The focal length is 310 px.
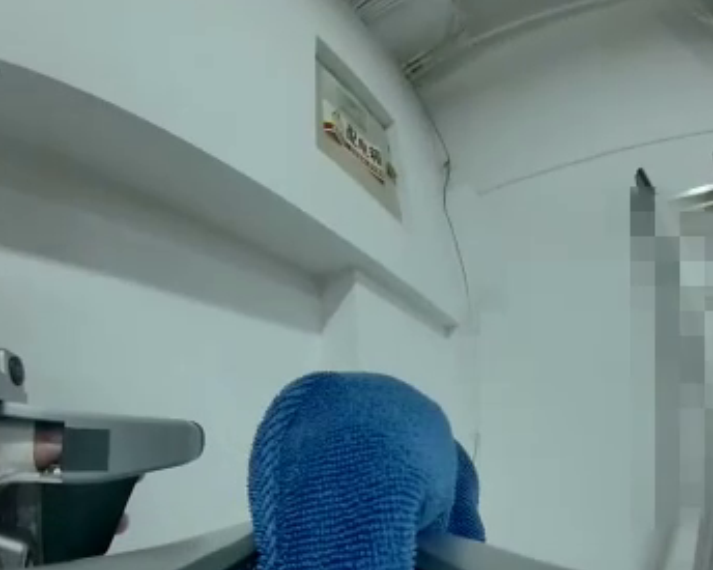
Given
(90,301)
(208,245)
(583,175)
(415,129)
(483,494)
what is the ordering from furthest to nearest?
(415,129)
(583,175)
(483,494)
(208,245)
(90,301)

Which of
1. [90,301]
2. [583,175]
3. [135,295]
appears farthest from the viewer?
[583,175]

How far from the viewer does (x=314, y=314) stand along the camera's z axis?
0.76 m

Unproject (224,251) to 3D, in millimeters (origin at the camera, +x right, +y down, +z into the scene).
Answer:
(-256, -73, 599)

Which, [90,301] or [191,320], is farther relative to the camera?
[191,320]

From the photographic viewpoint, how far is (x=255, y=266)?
0.66 m

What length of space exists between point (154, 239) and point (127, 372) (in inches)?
8.98

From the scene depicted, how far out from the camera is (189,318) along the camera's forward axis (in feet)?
1.62

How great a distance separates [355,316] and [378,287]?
144 millimetres

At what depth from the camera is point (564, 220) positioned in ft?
3.91

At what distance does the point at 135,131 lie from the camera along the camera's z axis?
36.5 cm

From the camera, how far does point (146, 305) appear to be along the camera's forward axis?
1.431 ft

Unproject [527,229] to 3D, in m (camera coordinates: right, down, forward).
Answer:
(0.709, -0.257, 1.270)

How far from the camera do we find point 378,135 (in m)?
1.15

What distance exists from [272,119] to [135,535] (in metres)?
0.74

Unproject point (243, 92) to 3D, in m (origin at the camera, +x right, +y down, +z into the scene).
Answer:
(-0.196, -0.361, 0.539)

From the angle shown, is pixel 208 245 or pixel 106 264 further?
pixel 208 245

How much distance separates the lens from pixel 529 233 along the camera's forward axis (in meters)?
1.26

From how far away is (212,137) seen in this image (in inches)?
17.36

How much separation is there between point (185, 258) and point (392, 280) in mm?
508

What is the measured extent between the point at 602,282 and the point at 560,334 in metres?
0.26

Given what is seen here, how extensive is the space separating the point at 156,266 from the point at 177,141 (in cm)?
20.0

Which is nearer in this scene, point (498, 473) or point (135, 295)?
point (135, 295)
